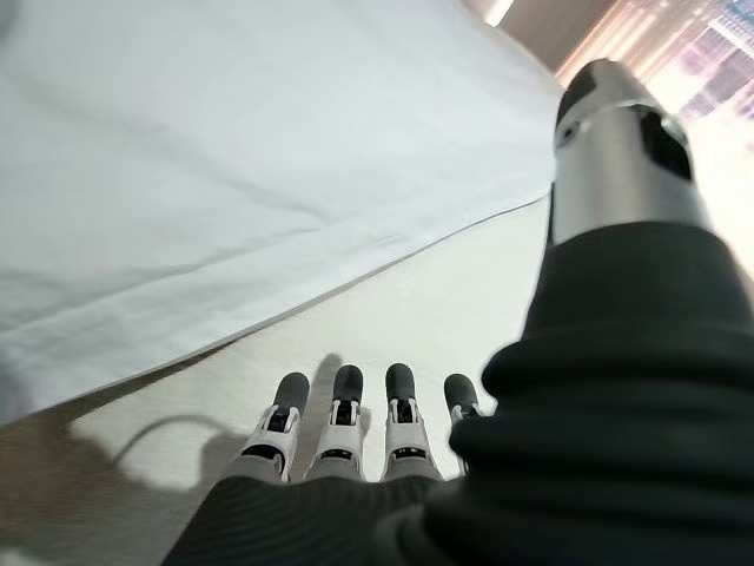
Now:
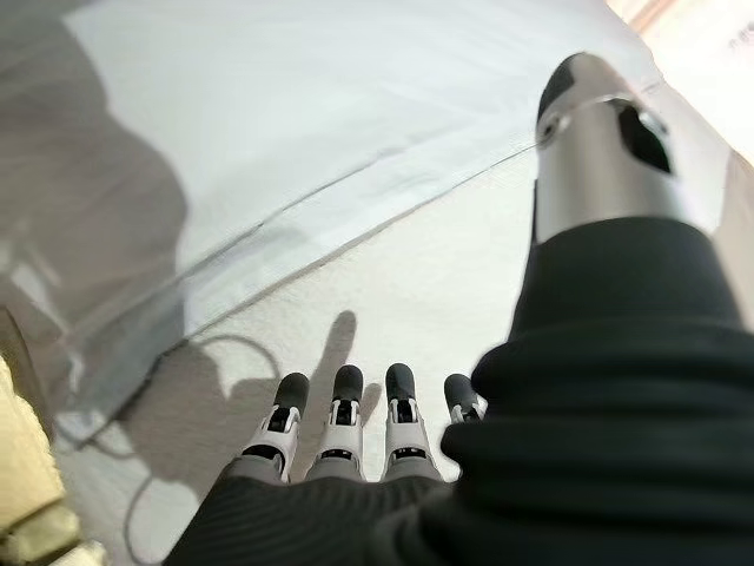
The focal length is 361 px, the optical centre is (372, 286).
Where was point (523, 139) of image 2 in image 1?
[493, 202]
